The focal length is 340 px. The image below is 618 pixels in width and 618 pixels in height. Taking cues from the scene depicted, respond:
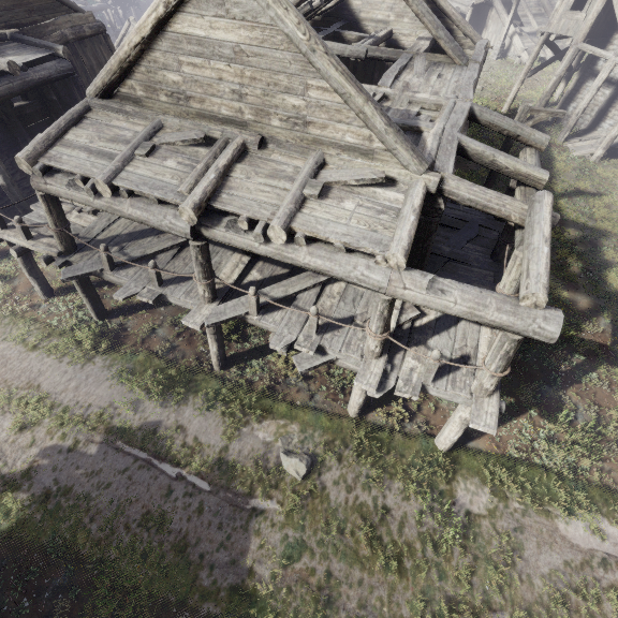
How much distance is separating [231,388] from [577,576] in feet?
30.2

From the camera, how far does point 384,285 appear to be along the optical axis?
6.40 metres

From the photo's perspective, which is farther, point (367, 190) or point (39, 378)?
point (39, 378)

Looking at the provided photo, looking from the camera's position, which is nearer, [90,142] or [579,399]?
[90,142]

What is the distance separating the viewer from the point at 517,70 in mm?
27437

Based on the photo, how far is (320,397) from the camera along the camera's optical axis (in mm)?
10207

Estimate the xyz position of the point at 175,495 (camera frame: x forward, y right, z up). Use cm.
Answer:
(827, -322, -448)

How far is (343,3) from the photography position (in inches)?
652

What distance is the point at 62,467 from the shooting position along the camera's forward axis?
8542 millimetres

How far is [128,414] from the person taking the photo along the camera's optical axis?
9.43 meters

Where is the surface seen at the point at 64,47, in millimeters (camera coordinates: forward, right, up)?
(12617, -9053, 9691)

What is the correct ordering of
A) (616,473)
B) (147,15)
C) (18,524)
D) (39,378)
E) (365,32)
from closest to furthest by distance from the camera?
(147,15)
(18,524)
(616,473)
(39,378)
(365,32)

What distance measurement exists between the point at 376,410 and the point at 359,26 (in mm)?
18134

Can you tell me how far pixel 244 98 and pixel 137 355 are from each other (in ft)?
26.0

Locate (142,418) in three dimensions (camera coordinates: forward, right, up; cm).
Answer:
(938, -456, -301)

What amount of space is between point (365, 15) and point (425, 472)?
19961 millimetres

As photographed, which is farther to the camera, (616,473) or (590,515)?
(616,473)

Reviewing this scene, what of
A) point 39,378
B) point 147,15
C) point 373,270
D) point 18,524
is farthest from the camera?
point 39,378

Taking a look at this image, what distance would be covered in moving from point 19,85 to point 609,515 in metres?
21.1

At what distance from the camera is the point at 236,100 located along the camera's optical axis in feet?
24.6

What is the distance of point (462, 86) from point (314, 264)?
349 inches

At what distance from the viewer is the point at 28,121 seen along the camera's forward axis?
1388 centimetres

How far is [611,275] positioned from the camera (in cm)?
1360
